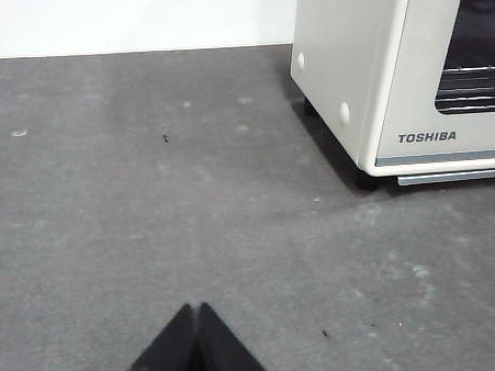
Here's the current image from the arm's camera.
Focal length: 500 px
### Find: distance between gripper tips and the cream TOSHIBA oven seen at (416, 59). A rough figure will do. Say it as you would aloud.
twenty-six centimetres

